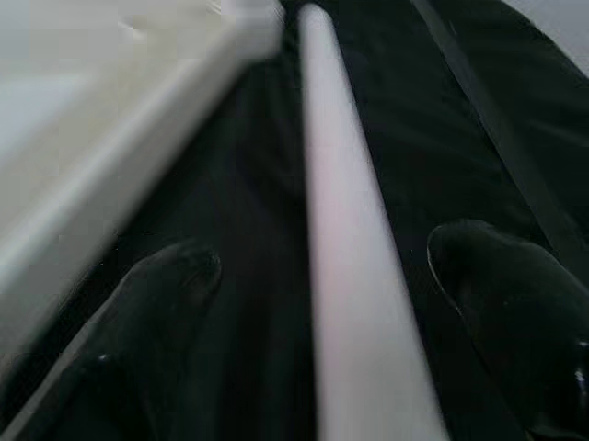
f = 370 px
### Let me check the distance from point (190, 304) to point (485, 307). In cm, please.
5.9 centimeters

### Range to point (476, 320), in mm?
77 millimeters

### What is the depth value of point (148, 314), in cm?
6.6 centimeters

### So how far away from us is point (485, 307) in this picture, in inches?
2.9 inches

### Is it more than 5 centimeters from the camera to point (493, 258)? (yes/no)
yes

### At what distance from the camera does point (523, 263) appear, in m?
0.073 meters

